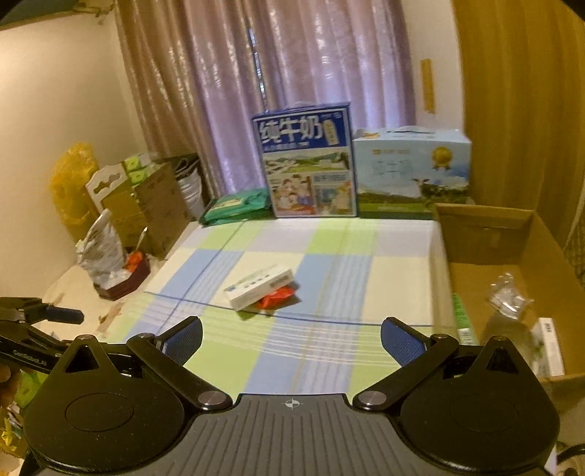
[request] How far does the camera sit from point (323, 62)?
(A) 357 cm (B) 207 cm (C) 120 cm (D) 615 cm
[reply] (C)
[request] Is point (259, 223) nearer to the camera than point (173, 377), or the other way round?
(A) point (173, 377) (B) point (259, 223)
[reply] (A)
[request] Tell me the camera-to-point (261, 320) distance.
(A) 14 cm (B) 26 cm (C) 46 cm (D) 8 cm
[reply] (C)
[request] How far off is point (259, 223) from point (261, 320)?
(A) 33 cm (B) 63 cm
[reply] (A)
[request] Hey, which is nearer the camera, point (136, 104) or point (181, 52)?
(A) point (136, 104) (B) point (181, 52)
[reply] (B)
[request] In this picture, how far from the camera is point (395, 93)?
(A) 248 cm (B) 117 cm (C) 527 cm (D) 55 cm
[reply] (B)
